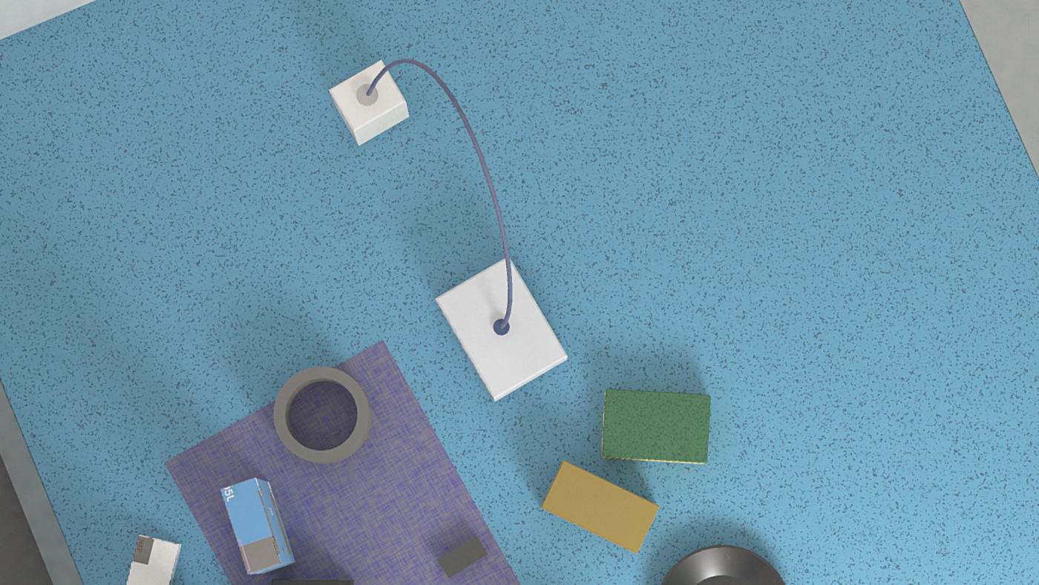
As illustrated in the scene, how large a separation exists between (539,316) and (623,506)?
8.56 inches

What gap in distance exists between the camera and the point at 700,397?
2855 millimetres

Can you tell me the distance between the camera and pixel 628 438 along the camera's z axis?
2.85 meters

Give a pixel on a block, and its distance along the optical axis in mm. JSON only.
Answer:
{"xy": [462, 557], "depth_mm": 2852}

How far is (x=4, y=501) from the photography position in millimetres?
3627

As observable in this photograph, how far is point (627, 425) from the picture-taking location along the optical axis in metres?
2.85

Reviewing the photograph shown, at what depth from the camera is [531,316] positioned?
111.93 inches

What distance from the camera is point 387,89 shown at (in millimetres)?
2818

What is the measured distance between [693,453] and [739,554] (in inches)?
4.64

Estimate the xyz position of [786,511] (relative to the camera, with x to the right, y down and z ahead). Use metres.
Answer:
(0.283, 0.233, 2.876)

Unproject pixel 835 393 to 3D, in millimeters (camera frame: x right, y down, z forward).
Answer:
(337, 107, 2889)

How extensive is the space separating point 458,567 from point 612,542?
0.540 ft

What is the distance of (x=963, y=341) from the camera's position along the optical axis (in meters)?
2.90

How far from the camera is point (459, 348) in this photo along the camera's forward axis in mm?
2892

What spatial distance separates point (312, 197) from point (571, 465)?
0.40 meters
